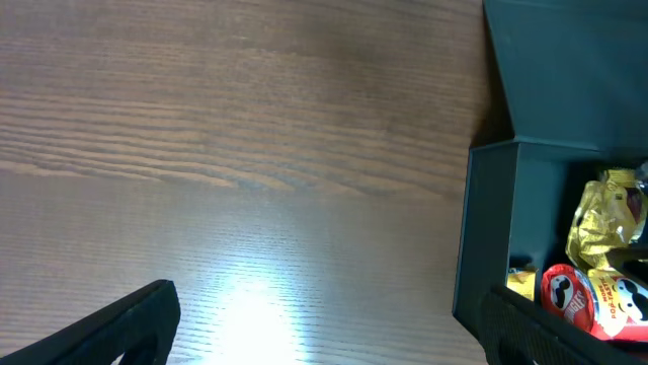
Are the camera and pixel column 611, row 86 separated by more than 10cm? Return JSON.
=> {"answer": true}
Which of pixel column 226, row 57 and pixel column 63, row 333 is at the front, depth-wise? Return JSON.
=> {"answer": "pixel column 63, row 333"}
In the actual world, pixel column 63, row 333 is how far from pixel column 250, row 183 (cm)? Return JSON.
=> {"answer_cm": 28.3}
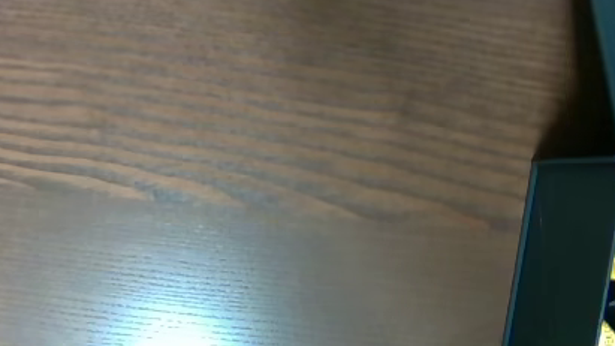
Are the camera and pixel column 148, row 195 separated by more than 10cm? Return JSON.
=> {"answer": true}
In the actual world, pixel column 148, row 195 is how far from pixel column 487, row 250 (cm)? Return JSON.
=> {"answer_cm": 22.3}
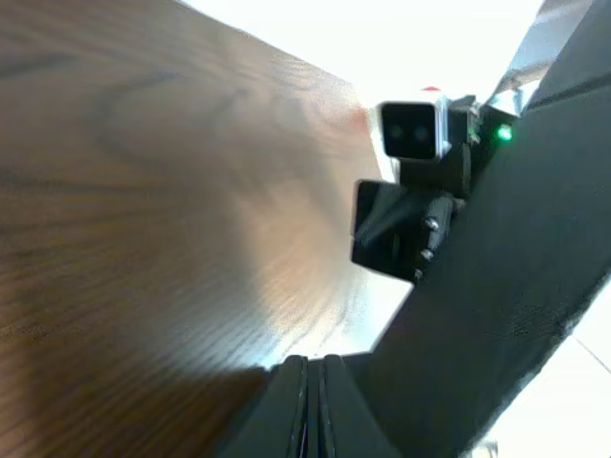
Are the camera and pixel column 274, row 288 separated by more than 23cm? Return JSON.
=> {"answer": true}
In the actual world, pixel column 161, row 23 is how far from pixel column 265, row 279 (cm)? Return JSON.
=> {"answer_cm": 21.3}
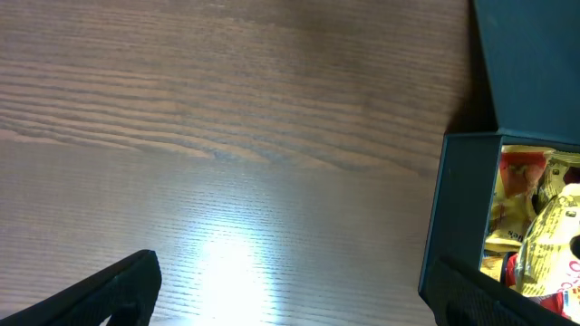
Are the camera and pixel column 92, row 87 separated by more than 64cm? Return JSON.
=> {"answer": false}
In the actual world, pixel column 50, row 145 is how far from pixel column 314, row 97 (cm)? Return JSON.
=> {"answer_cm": 28.1}
